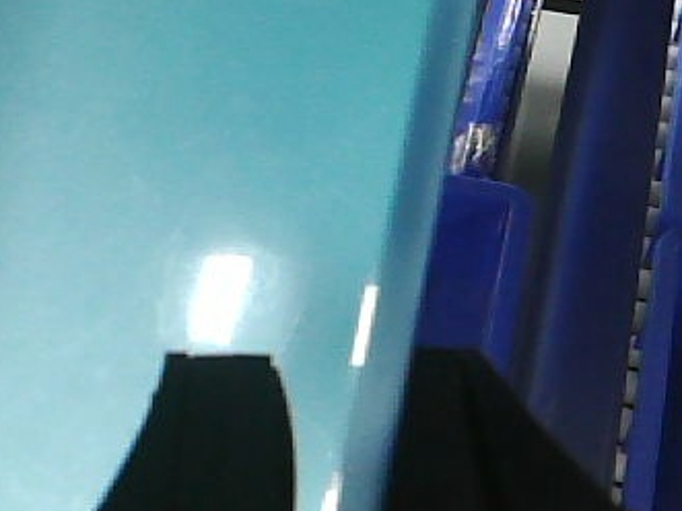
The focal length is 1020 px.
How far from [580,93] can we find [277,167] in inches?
8.78

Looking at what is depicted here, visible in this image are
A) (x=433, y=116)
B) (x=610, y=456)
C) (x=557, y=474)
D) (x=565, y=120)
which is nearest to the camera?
(x=557, y=474)

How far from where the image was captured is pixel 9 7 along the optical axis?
0.720ft

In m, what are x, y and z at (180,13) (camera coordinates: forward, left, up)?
(0.222, 0.036, 0.054)

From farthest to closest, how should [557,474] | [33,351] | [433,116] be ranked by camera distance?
[33,351], [433,116], [557,474]

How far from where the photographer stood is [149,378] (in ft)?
0.735

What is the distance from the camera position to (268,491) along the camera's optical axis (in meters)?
0.092

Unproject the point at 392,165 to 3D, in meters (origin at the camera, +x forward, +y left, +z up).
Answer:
(0.228, -0.012, 0.020)

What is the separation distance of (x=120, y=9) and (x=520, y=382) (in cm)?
20.3

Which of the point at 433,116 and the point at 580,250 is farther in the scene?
the point at 580,250

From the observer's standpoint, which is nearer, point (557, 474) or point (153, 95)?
point (557, 474)

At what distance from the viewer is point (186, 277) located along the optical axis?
0.220m

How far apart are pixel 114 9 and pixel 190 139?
1.37 inches

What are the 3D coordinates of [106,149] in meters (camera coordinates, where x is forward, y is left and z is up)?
(0.214, 0.050, 0.023)

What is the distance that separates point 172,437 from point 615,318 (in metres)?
0.287

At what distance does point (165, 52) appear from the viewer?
21.9 cm

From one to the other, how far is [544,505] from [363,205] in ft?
0.471

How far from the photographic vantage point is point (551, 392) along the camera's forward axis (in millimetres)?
356

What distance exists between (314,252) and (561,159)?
20.0 centimetres

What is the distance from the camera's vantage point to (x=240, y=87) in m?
0.220

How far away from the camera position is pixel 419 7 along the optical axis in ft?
0.763

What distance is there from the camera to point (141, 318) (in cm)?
21.9

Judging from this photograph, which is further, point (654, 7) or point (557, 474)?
point (654, 7)
